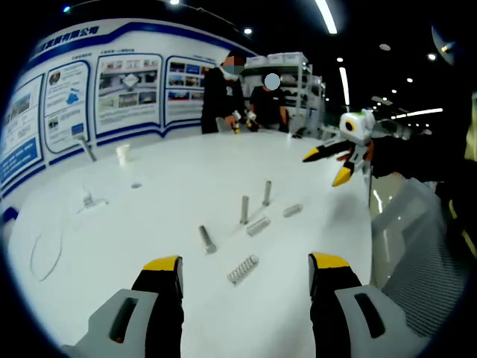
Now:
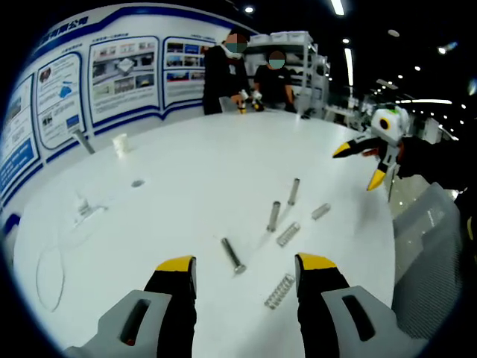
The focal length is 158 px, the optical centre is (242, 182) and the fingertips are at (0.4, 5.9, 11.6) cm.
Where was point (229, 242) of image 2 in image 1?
[206, 229]
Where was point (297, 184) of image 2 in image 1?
[269, 186]
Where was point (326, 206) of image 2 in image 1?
[298, 206]
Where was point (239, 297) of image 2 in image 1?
[207, 271]
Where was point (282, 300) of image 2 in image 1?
[245, 277]
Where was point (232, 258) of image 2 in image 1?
[206, 240]
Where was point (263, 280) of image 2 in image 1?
[230, 259]
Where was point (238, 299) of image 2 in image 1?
[207, 272]
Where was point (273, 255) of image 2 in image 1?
[242, 241]
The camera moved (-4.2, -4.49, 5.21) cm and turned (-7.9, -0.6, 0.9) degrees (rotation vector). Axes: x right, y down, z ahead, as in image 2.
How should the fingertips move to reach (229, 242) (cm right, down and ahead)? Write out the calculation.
Match in image 1: (206, 229)
Lens distortion: small
Without the rotation = (206, 229) rotated by (7.9, 0.6, -0.9) degrees = (209, 207)
Disparity in y = 207 - 242 = -35 px
Pixels from centre = 207 - 182 = 25 px
Depth = (focal length * move down - pixels from centre * move ahead) / disparity = (158 * (-4.49) - 25 * 5.21) / (-35) = (-709.42 - 130.25) / (-35) = -839.67 / (-35) = 24.0 cm
Right of the camera: about -2.0 cm
Down from the camera: about 9.5 cm
From the fingertips = (right, down, depth) - fingertips = (-2.0, 9.5, 24.0) - (0.4, 5.9, 11.6) = (-2.4, 3.6, 12.4) cm
Between the fingers? no
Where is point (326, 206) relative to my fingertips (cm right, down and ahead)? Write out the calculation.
Match in image 1: (298, 206)
Lens distortion: too large to triangulate
Depth: about 28.8 cm
Right of the camera: about 17.1 cm
Down from the camera: about 4.9 cm
From the fingertips = (right, down, depth) - fingertips = (17.1, 4.9, 28.8) - (0.4, 5.9, 11.6) = (16.7, -1.0, 17.2) cm
Between the fingers? no
